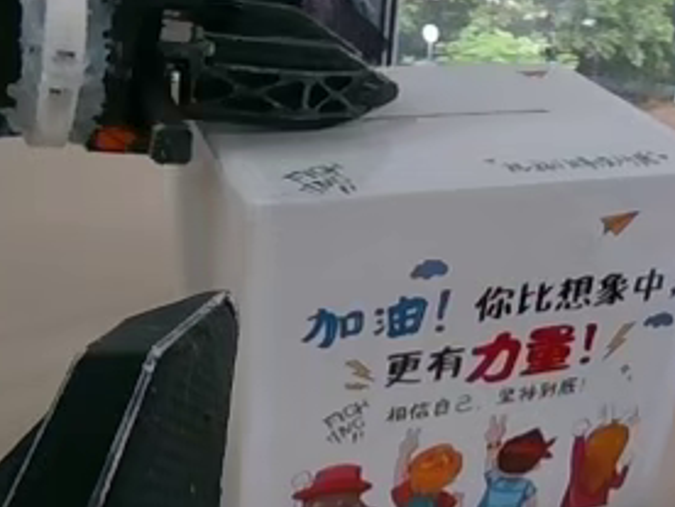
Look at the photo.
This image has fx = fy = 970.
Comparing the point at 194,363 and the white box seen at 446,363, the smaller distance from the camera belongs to the point at 194,363.
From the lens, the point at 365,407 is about 11.9 inches away.
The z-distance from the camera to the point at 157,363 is 3.1 inches.
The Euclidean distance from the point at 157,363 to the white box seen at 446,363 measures 9.1 inches.
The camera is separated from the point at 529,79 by 14.9 inches.
